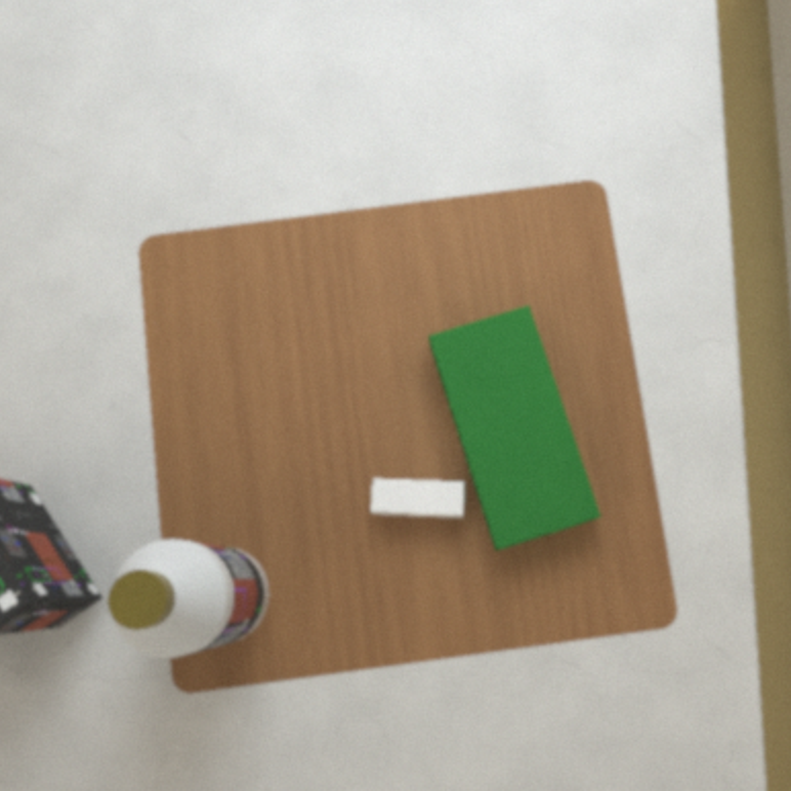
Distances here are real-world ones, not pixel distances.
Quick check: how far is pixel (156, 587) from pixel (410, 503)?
approximately 189mm

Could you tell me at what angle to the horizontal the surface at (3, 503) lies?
approximately 90°

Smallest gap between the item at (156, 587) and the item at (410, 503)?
approximately 85mm

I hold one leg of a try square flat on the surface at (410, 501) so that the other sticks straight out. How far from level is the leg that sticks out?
approximately 89°

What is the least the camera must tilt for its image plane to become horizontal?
approximately 13°

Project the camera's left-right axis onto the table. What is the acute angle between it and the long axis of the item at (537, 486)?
approximately 73°

